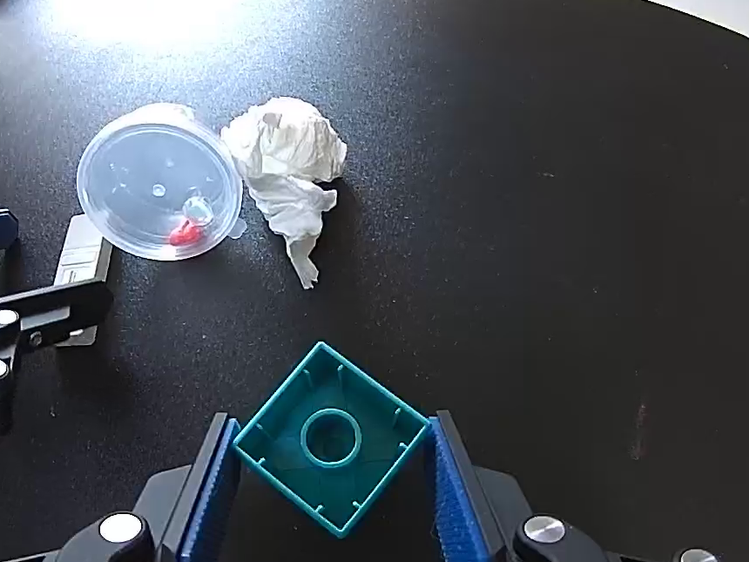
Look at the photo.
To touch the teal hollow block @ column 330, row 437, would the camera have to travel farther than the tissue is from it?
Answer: No.
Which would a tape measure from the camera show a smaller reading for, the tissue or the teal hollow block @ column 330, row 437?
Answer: The teal hollow block.
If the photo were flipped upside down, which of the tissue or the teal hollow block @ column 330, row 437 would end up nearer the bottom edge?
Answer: The tissue.
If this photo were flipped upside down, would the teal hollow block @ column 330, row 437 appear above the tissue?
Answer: Yes.
